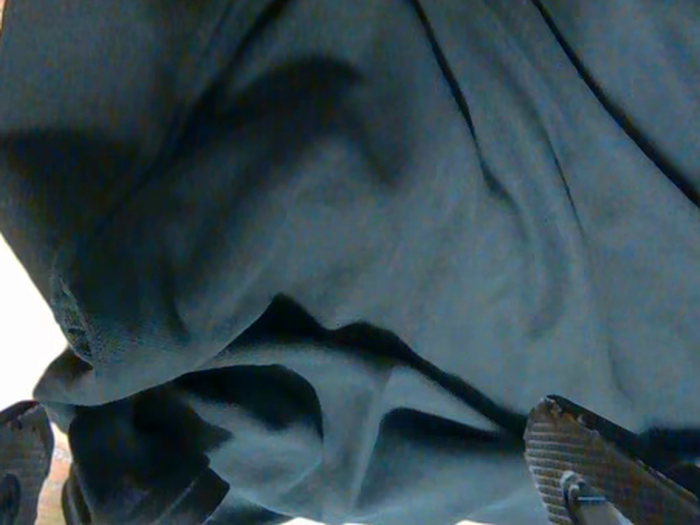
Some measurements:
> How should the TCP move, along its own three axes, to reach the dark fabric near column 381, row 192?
right by 3.4 centimetres, up by 0.9 centimetres, forward by 10.5 centimetres
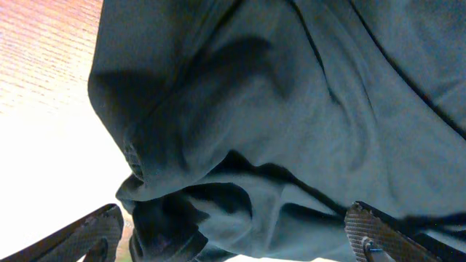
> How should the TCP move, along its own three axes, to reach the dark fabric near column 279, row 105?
right by 3.5 centimetres, up by 0.9 centimetres, forward by 10.5 centimetres
